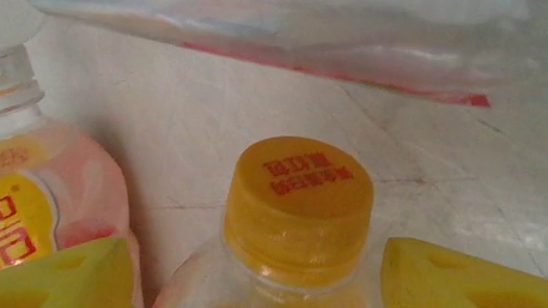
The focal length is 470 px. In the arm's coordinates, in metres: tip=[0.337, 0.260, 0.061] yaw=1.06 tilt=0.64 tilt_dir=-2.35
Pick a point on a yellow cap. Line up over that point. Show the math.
Yellow cap: at (297, 198)
Spot straight below the gripper: (256, 263)
Offset right in the picture ≈ 0.007 m
Offset up in the picture ≈ 0.016 m
Picture right, in the arm's axes = (cos(yaw), sin(yaw)) = (cos(1.06), sin(1.06)) = (0.489, 0.872)
Picture up, in the arm's axes = (-sin(yaw), cos(yaw)) = (-0.872, 0.489)
Move = offset right × picture right + offset up × picture up = 0.007 × (0.489, 0.872) + 0.016 × (-0.872, 0.489) = (-0.011, 0.014) m
New position = tip + move = (0.337, 0.260) + (-0.011, 0.014) = (0.326, 0.274) m
Length of the move = √((-0.011)² + 0.014²) = 0.018 m
Lined up before moving (within 0.02 m)? 0.018 < 0.02, so yes
